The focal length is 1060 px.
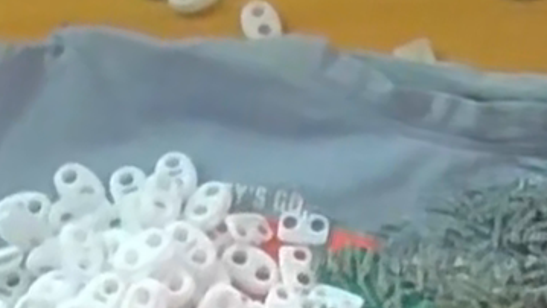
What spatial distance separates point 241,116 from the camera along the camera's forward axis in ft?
1.33

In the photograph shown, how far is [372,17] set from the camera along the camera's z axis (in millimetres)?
436

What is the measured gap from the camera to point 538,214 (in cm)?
38.1

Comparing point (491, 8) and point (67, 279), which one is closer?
point (67, 279)

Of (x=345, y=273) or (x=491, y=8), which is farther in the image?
(x=491, y=8)

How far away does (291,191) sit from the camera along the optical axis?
39.5cm

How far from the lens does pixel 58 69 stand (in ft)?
1.34

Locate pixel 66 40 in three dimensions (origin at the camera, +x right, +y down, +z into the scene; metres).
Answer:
(-0.081, -0.044, 0.413)

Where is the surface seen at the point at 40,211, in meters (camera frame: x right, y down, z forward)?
(-0.086, 0.021, 0.389)

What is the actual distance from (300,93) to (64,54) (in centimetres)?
9.3

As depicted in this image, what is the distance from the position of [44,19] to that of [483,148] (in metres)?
0.18

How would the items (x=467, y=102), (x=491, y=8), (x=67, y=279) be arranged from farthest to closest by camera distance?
(x=491, y=8)
(x=467, y=102)
(x=67, y=279)

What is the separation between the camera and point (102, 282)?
1.177 feet

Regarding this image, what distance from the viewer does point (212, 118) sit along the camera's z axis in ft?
1.33

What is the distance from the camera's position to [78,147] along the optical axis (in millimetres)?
404

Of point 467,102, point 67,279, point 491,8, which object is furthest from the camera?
point 491,8

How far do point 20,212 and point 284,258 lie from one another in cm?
9.9

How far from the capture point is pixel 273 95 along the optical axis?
40.7cm

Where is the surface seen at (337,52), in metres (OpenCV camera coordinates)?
(0.024, -0.039, 0.408)

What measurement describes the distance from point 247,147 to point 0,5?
0.12 m

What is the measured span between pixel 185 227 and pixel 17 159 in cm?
7.5
